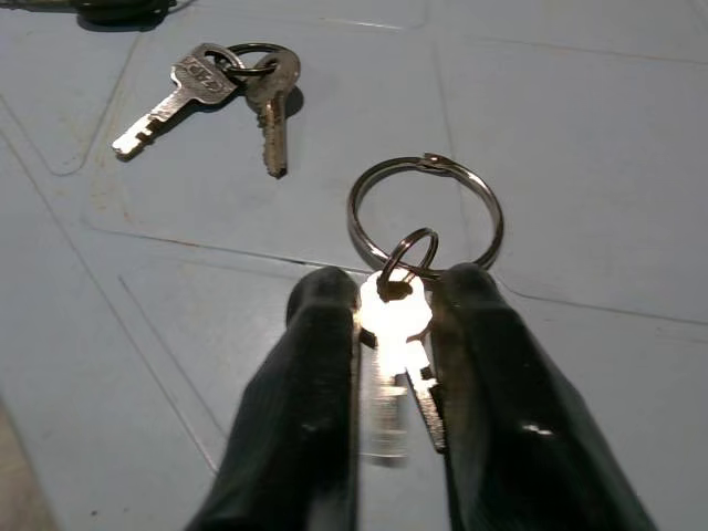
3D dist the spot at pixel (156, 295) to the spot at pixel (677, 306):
0.134 metres
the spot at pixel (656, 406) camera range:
0.102 metres
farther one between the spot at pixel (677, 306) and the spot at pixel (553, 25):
the spot at pixel (553, 25)
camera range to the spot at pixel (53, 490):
0.090 metres
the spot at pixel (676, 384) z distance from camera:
0.105 metres
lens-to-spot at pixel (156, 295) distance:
0.113 metres
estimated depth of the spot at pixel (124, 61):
0.162 metres
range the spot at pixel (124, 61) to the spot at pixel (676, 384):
0.197 metres
